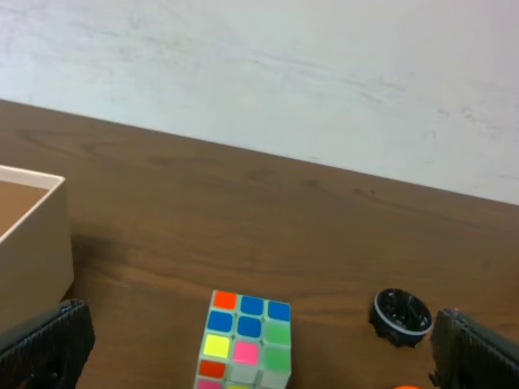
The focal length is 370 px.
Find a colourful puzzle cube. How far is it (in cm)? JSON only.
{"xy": [243, 373], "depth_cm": 21.4}
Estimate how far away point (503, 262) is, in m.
0.466
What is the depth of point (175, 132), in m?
0.597
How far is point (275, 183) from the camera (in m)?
0.530
